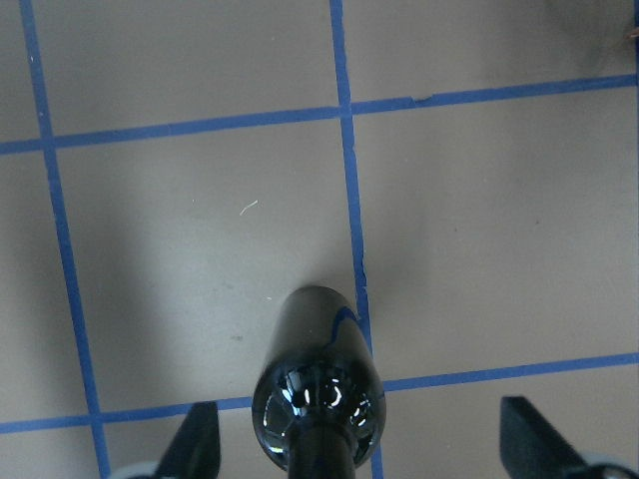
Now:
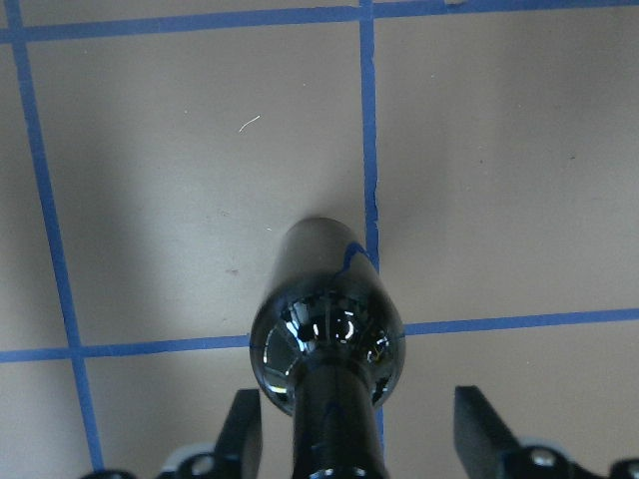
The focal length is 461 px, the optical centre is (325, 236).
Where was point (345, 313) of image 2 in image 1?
[332, 380]
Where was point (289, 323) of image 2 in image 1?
[284, 390]
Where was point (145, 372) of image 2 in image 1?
[159, 435]
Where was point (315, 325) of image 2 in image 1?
[306, 391]
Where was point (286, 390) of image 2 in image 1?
[282, 450]
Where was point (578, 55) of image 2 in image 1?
[532, 135]
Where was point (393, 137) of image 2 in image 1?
[375, 213]
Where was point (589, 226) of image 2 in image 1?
[558, 283]
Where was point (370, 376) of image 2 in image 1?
[353, 436]
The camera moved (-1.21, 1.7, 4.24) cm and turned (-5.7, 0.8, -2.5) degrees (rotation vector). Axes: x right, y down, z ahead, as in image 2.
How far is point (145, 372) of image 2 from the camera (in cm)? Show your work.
In image 1: (159, 435)
Lens distortion: small
With the camera's turn undone = (159, 435) rotated by (5.7, -0.8, 2.5) degrees = (151, 376)
Disparity in x = 151 - 145 = 6 px, too small to triangulate
Depth by eye: about 37.5 cm
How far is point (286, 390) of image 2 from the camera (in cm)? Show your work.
In image 1: (282, 450)
Lens distortion: small
With the camera's turn undone = (282, 450) rotated by (5.7, -0.8, 2.5) degrees = (269, 395)
Disparity in x = 269 - 286 = -17 px
Pixels from centre = 269 - 325 = -56 px
Depth = (focal length * move right - pixels from centre * move ahead) / disparity = (461 * (-1.21) - (-56) * 4.24) / (-17) = (-557.81 - (-237.44)) / (-17) = -320.37 / (-17) = 18.8 cm
